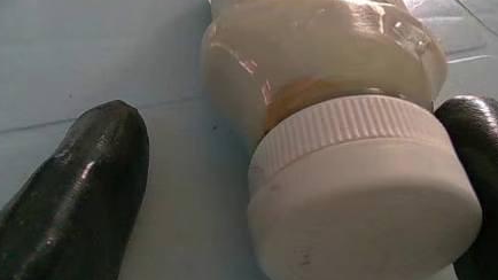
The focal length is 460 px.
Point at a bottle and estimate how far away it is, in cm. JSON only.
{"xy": [320, 67], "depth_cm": 8.3}
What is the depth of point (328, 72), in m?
0.08
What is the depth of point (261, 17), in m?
0.09
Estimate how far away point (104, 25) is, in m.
0.15
